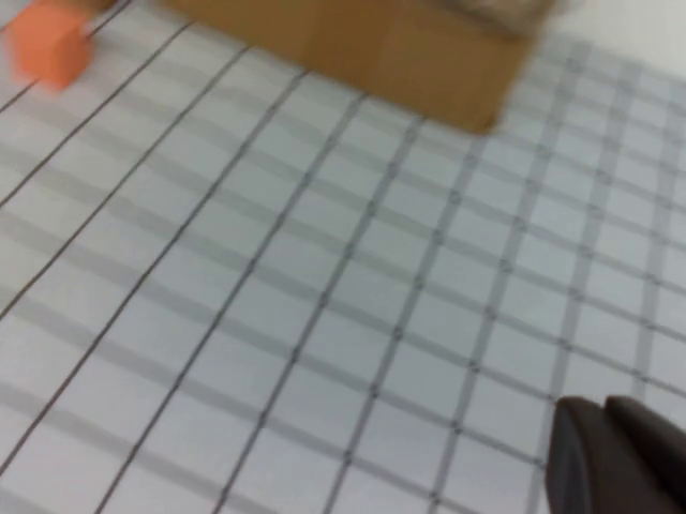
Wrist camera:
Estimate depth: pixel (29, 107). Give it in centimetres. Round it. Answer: 42
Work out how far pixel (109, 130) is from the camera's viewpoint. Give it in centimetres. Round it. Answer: 42
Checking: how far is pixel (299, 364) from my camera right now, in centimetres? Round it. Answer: 35
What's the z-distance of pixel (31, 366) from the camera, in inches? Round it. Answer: 13
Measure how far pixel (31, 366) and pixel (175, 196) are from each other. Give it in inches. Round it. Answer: 5
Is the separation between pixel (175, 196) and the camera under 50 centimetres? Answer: yep
